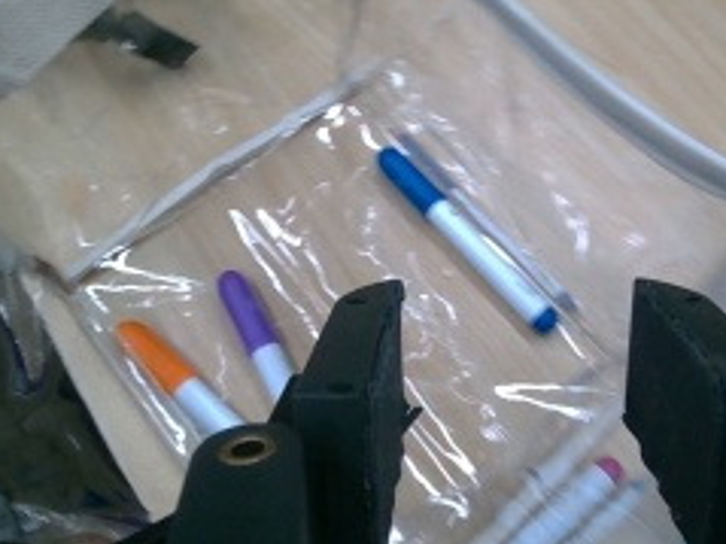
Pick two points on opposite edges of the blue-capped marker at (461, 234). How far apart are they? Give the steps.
True size ≈ 13.2 cm
Opposite edges: (381, 152), (551, 327)
Apparent size = sqrt((551 - 381)^2 + (327 - 152)^2) = 244 px
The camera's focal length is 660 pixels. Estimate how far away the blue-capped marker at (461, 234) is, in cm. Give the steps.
Distance = focal length * true size / apparent size = 660 * 13.2 / 244 = 35.7 cm
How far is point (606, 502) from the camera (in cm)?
30.3
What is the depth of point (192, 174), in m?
0.366
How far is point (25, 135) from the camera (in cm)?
36.9
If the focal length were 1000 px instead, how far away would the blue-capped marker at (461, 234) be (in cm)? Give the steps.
Distance = focal length * true size / apparent size = 1000 * 13.2 / 244 = 54.1 cm
